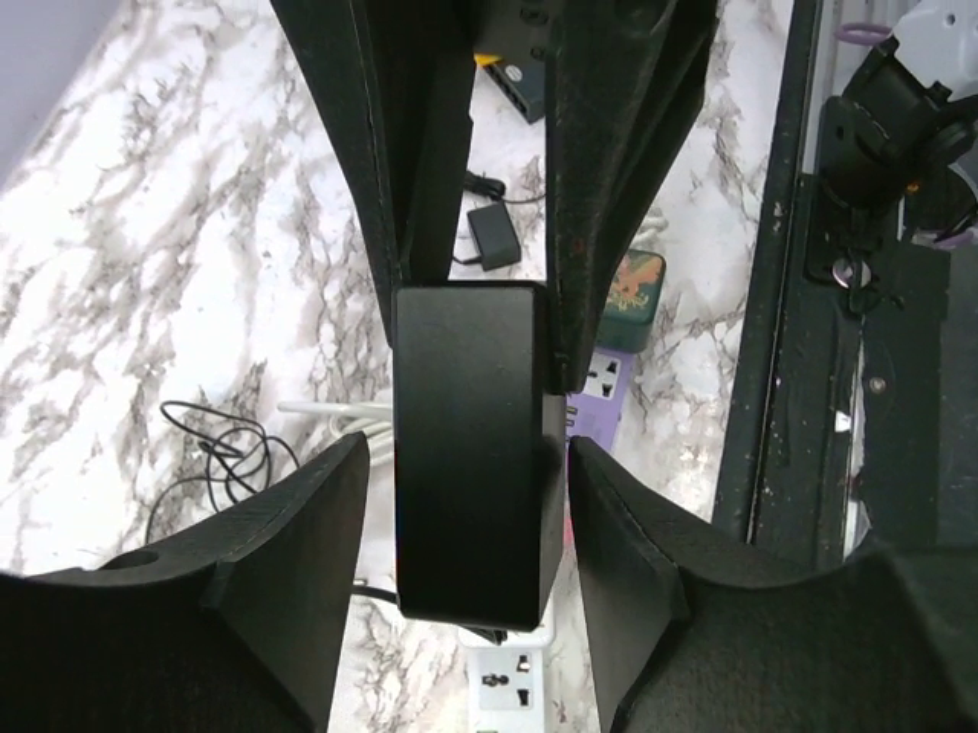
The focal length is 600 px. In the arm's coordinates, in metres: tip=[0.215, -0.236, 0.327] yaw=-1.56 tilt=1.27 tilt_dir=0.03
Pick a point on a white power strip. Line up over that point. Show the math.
White power strip: at (508, 695)
Going straight down, the gripper lands at: (466, 449)
Error right in the image ≈ -0.002 m
Error up in the image ≈ -0.084 m
Image right, in the arm's axes = (cos(yaw), sin(yaw)) = (cos(-1.56), sin(-1.56)) = (0.011, -1.000)
Image up, in the arm's axes = (-sin(yaw), cos(yaw)) = (1.000, 0.011)
Move = error right · image right + error up · image up = -0.002 · (0.011, -1.000) + (-0.084) · (1.000, 0.011) = (-0.084, 0.001) m
Target = tip + move = (0.215, -0.236) + (-0.084, 0.001) = (0.131, -0.235) m
Distance to move = √((-0.084)² + 0.001²) = 0.084 m
Already lined up (within 0.02 m)? 0.084 ≥ 0.02, so no
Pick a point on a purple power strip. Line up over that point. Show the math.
Purple power strip: at (596, 408)
Going straight down, the gripper lands at: (466, 449)
Error right in the image ≈ 0.066 m
Error up in the image ≈ 0.107 m
Image right, in the arm's axes = (cos(yaw), sin(yaw)) = (cos(-1.56), sin(-1.56)) = (0.011, -1.000)
Image up, in the arm's axes = (-sin(yaw), cos(yaw)) = (1.000, 0.011)
Move = error right · image right + error up · image up = 0.066 · (0.011, -1.000) + 0.107 · (1.000, 0.011) = (0.108, -0.065) m
Target = tip + move = (0.215, -0.236) + (0.108, -0.065) = (0.323, -0.301) m
Distance to move = √(0.108² + (-0.065)²) = 0.126 m
Already lined up (within 0.02 m)? 0.126 ≥ 0.02, so no
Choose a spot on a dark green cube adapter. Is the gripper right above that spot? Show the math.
Dark green cube adapter: at (636, 289)
Going straight down, the gripper lands at: (466, 449)
Error right in the image ≈ 0.091 m
Error up in the image ≈ 0.169 m
Image right, in the arm's axes = (cos(yaw), sin(yaw)) = (cos(-1.56), sin(-1.56)) = (0.011, -1.000)
Image up, in the arm's axes = (-sin(yaw), cos(yaw)) = (1.000, 0.011)
Move = error right · image right + error up · image up = 0.091 · (0.011, -1.000) + 0.169 · (1.000, 0.011) = (0.170, -0.089) m
Target = tip + move = (0.215, -0.236) + (0.170, -0.089) = (0.385, -0.325) m
Distance to move = √(0.170² + (-0.089)²) = 0.192 m
Lined up (within 0.02 m)? 0.192 ≥ 0.02, so no
